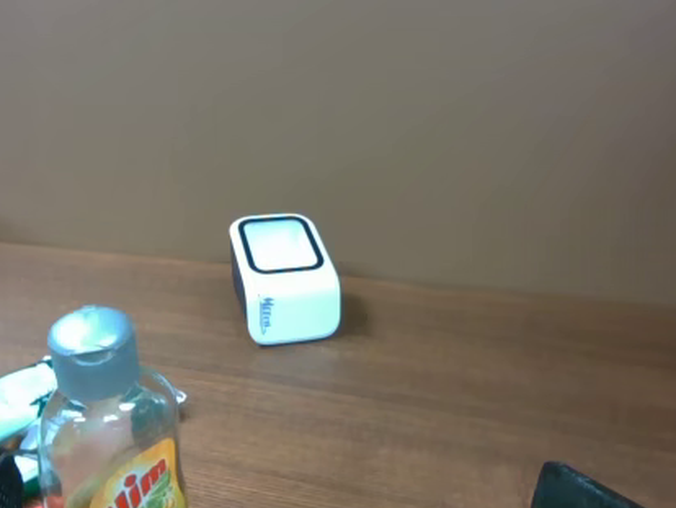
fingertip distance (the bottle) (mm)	125
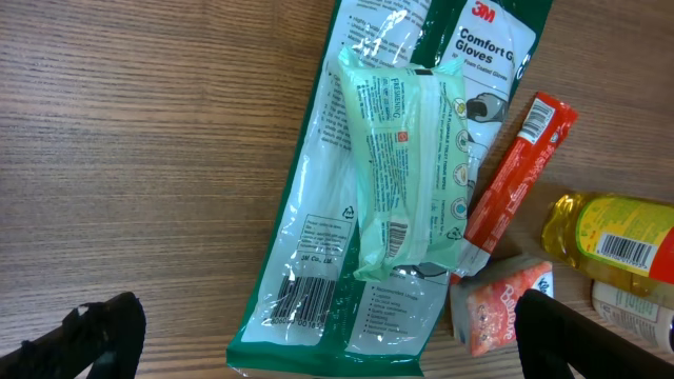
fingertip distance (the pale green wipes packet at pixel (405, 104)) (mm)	120
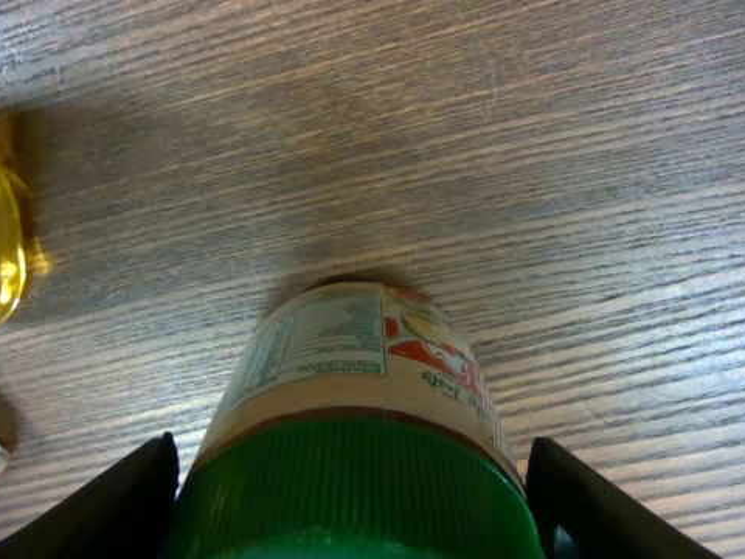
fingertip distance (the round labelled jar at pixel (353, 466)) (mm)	28
